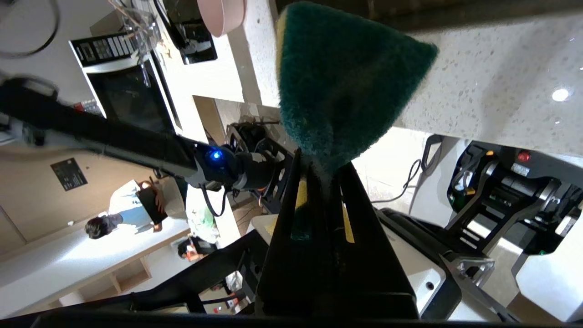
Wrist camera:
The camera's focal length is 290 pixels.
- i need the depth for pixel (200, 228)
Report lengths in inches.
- about 65.7 inches
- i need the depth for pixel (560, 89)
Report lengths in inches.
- about 8.2 inches
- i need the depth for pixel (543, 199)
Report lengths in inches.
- about 33.1 inches
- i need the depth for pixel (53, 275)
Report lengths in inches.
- about 105.6 inches
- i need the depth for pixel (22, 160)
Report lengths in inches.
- about 101.3 inches
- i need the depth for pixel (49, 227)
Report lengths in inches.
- about 111.6 inches
